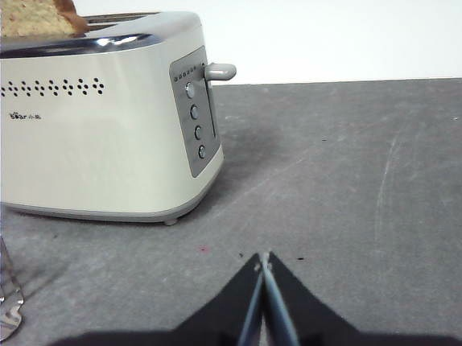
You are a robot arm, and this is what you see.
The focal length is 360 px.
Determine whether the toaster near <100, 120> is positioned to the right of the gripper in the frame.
Nope.
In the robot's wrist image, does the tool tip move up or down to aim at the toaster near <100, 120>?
Up.
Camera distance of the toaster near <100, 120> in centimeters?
29.6 cm.
